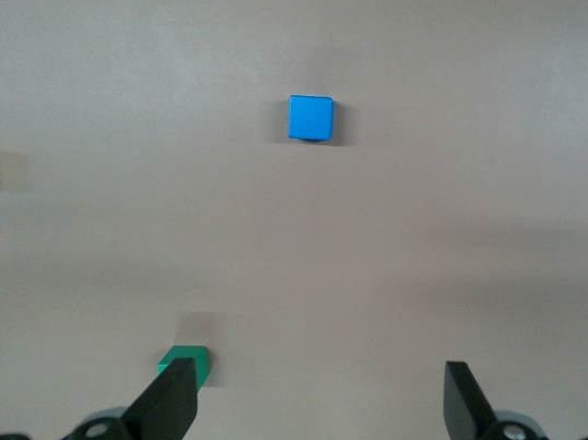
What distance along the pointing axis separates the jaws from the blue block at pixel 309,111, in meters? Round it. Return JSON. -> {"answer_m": 0.34}
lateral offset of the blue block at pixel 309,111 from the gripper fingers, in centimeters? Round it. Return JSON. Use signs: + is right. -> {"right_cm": -4}
